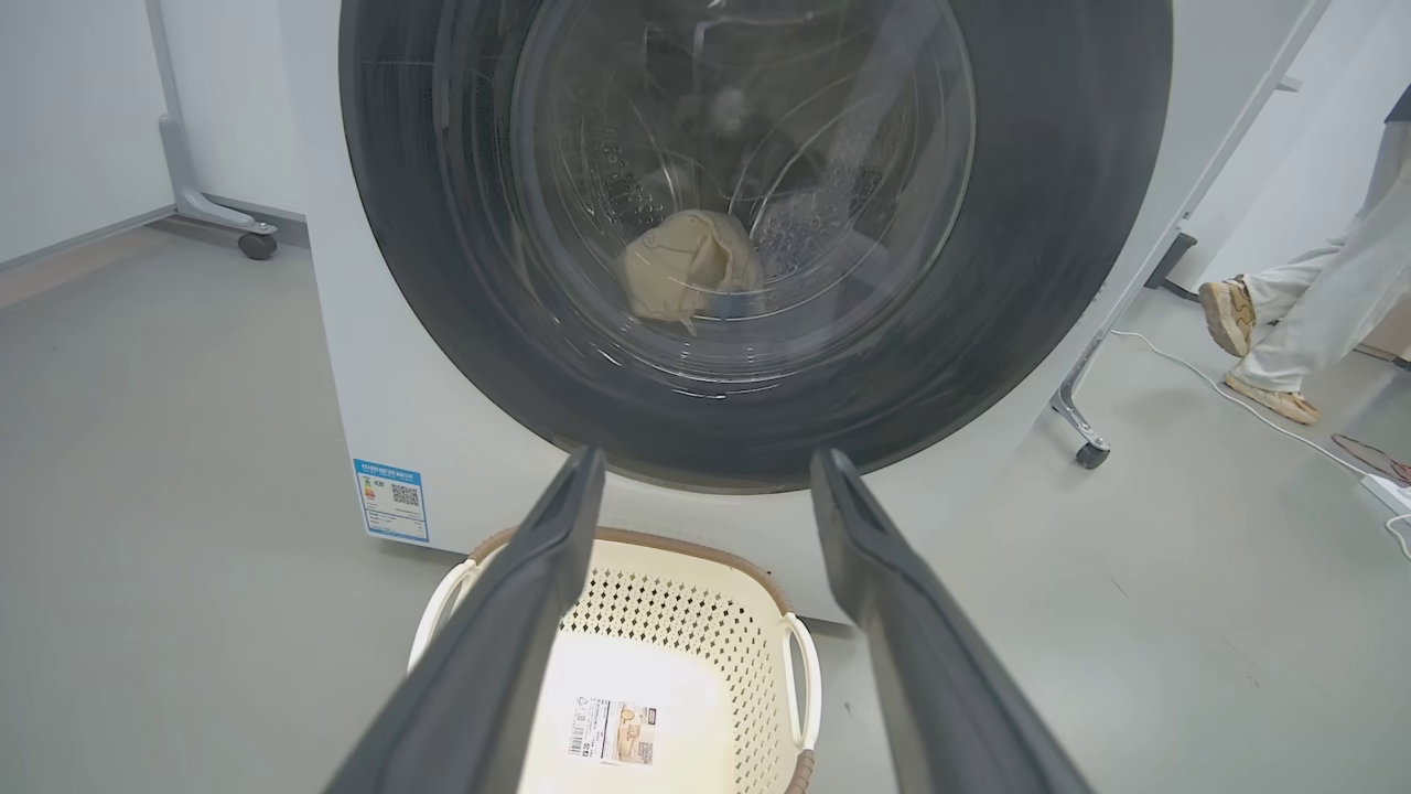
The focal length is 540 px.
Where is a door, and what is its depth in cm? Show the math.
Location: (1047, 277)
Edges: (377, 247), (1122, 247)
Size in pixels = 1122 - 377 = 745 px
True size ~ 47.2 cm
Depth = focal length * true size / size in pixels = 540 * 47.2 / 745 = 34.2 cm
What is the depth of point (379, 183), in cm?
33.5
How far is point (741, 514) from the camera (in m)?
0.521
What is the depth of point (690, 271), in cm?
46.6
